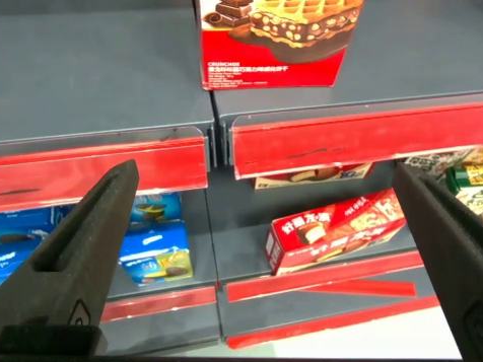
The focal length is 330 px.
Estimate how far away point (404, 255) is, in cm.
66.9
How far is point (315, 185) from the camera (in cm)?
72.1
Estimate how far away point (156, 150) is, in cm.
22.7
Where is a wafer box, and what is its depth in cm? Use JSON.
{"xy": [273, 41], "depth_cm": 21.4}
